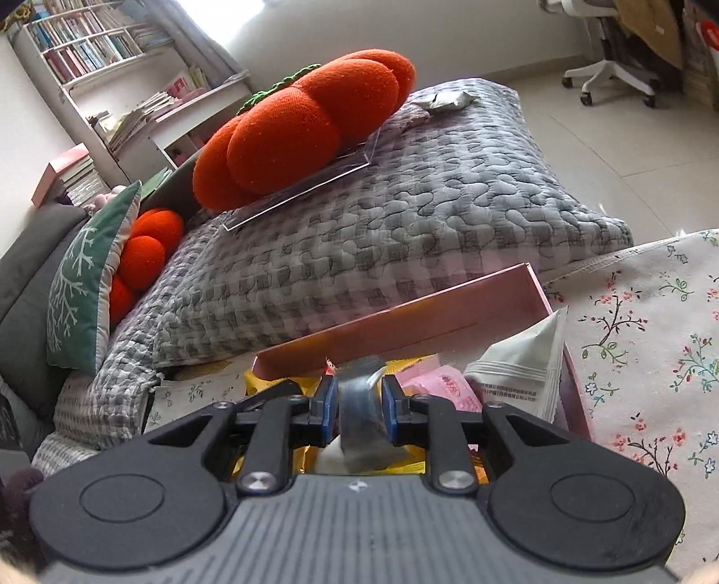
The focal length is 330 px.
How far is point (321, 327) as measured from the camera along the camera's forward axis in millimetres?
341

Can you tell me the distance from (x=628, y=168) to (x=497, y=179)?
87.2 centimetres

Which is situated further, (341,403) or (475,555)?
(341,403)

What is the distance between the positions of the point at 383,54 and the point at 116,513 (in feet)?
1.69

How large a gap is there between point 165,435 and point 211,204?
431 millimetres

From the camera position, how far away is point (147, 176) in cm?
111.6

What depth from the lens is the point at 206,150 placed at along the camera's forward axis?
398mm

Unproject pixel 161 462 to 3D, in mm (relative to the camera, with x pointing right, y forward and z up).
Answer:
(-41, 56, -33)

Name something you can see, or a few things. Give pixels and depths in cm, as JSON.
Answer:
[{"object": "white pouch", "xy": [521, 373], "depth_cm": 16.0}, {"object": "pink packet", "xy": [439, 385], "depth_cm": 17.1}, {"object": "silver packet", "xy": [362, 417], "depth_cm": 12.7}]

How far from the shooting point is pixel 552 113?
1.08 meters

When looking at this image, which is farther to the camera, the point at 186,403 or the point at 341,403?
the point at 186,403

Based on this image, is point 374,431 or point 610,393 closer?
point 374,431

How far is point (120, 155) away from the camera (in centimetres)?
105.1

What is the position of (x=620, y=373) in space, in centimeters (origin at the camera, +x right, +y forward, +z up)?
(17.8, 17.0, -4.5)

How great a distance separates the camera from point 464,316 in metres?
0.25

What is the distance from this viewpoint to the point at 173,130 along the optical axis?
1.10 metres

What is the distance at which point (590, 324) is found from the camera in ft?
0.67

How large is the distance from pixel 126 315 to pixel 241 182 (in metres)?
0.40
